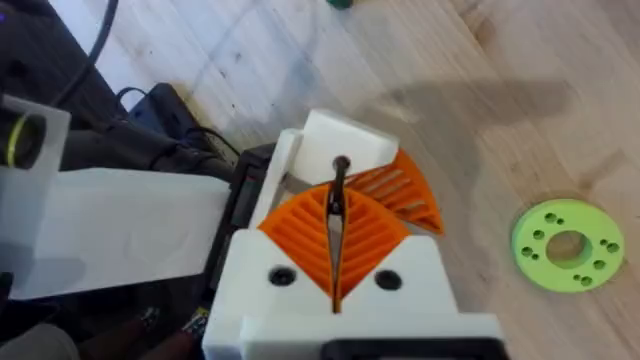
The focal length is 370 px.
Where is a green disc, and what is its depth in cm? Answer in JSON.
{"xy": [578, 274], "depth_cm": 33.7}
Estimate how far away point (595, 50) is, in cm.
31.3
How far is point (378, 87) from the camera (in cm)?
36.4
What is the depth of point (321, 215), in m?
0.152
